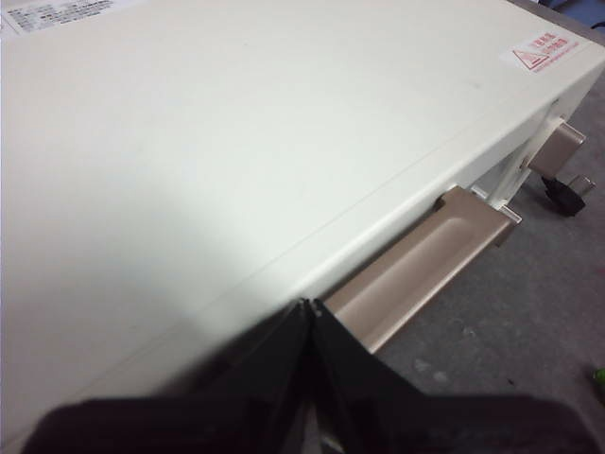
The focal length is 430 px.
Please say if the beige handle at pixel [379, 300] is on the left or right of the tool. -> My answer: right.
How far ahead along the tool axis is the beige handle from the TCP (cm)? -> About 2.3 cm, forward only.
